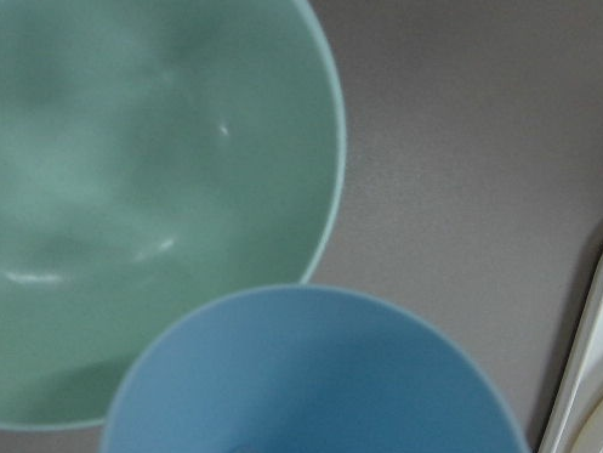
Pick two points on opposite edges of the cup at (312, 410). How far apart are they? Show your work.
Physical size ≈ 9.5 cm
Endpoints: (111, 410), (507, 410)
Size in the image = 507 - 111 = 396 px
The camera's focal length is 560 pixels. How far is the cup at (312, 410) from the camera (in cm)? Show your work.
Distance = focal length * physical size / size in the image = 560 * 9.5 / 396 = 13.4 cm
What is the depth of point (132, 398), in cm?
12.1
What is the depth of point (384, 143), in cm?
23.7
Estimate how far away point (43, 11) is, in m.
0.168
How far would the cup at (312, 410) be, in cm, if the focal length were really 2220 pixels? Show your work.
Distance = focal length * physical size / size in the image = 2220 * 9.5 / 396 = 53.3 cm
